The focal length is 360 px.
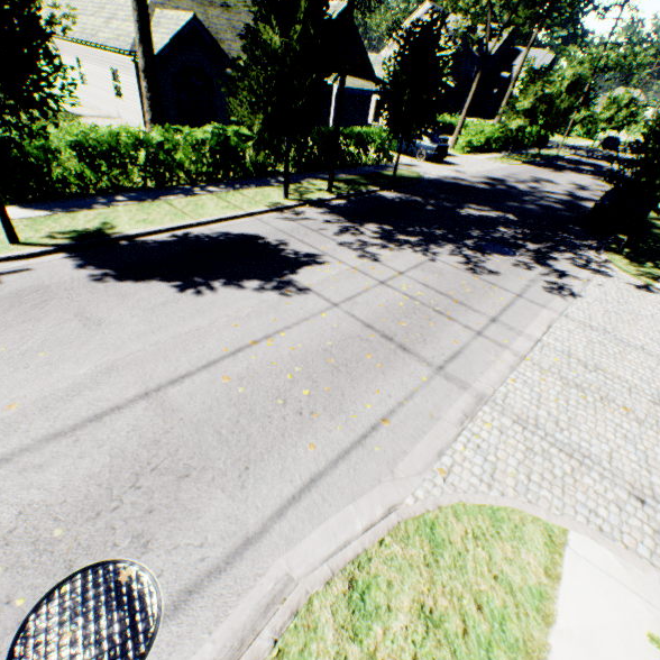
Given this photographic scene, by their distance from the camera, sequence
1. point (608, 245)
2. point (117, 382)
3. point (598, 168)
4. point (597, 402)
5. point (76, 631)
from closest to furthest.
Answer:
point (76, 631) < point (117, 382) < point (597, 402) < point (608, 245) < point (598, 168)

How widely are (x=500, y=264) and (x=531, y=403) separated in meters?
6.27

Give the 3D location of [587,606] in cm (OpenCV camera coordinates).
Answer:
(272, 291, 368)

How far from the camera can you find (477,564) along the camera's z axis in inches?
154

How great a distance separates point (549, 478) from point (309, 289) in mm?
5868

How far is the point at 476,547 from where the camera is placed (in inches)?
159

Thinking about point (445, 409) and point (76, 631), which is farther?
point (445, 409)

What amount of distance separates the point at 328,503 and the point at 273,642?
143 centimetres

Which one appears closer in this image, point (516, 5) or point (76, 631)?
point (76, 631)

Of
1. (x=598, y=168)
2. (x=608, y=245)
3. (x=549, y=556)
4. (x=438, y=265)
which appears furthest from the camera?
(x=598, y=168)

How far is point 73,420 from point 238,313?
3.28 meters

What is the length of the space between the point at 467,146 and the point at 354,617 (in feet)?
105

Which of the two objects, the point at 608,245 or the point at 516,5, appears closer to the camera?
the point at 608,245

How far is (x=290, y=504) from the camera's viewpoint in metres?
4.29

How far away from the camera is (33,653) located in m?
3.04

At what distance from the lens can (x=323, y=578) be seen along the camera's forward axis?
143 inches

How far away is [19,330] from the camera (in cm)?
619

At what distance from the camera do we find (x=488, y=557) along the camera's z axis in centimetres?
397

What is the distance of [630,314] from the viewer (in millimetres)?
9334

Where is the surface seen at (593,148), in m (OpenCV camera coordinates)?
(35.77, -24.57, 48.03)

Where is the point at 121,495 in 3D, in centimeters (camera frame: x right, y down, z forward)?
(-239, 191, 418)

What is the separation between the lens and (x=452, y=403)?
19.5ft

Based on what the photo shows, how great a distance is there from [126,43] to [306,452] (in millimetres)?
23623
